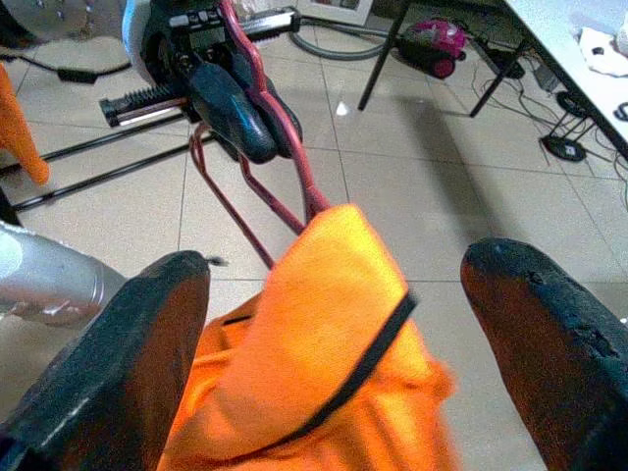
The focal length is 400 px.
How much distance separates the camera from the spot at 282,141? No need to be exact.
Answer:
0.17 metres
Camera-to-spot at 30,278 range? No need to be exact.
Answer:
0.42 metres
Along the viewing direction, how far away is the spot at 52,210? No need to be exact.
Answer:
1.12 metres
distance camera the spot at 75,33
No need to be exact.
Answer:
0.26 metres
